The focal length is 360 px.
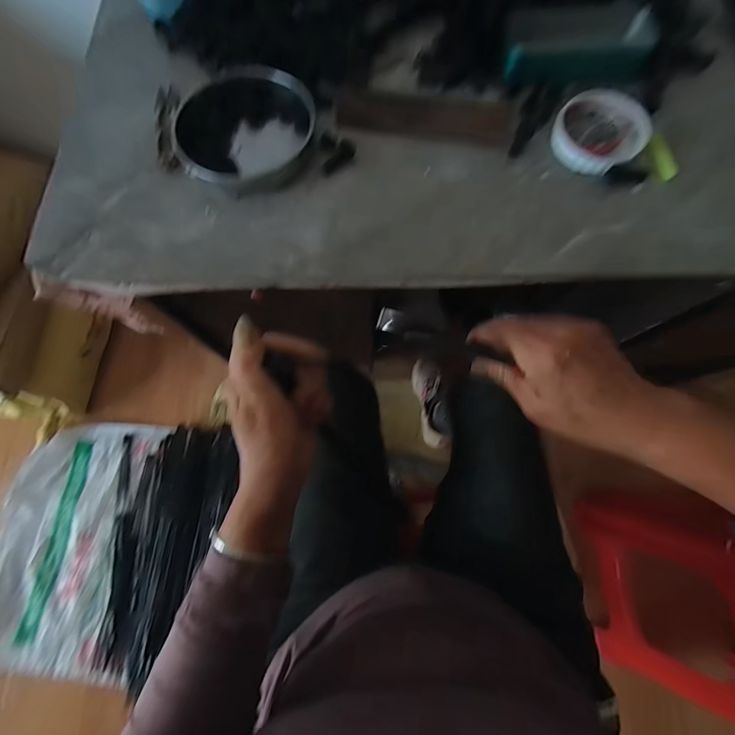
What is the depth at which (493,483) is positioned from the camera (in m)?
0.481

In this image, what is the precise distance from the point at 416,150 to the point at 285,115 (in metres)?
0.156

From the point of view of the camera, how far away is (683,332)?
664 mm

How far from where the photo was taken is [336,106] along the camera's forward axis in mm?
405

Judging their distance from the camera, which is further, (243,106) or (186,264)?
(243,106)

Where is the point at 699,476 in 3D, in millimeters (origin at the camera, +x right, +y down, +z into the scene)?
(192, 63, 207)

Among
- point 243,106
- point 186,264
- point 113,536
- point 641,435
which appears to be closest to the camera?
point 641,435

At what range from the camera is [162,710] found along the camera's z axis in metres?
0.229

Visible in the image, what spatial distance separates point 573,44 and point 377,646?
683 millimetres

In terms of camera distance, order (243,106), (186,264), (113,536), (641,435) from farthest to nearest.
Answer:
(113,536), (243,106), (186,264), (641,435)

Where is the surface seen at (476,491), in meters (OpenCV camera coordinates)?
(0.147, 0.168, 0.485)

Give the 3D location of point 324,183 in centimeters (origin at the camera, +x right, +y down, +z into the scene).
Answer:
(-4.4, -19.1, 37.3)

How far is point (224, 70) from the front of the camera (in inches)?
16.11

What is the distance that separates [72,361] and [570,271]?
1237 mm

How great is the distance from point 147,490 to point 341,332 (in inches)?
35.85

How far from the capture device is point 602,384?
0.758ft

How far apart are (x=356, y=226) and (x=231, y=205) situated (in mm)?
134

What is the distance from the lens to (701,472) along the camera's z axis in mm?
206

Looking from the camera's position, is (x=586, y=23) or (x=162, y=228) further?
(x=586, y=23)

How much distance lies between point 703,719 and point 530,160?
1.357m

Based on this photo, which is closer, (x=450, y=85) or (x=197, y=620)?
(x=197, y=620)

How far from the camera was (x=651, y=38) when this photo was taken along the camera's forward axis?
396mm

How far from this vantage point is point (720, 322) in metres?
0.615
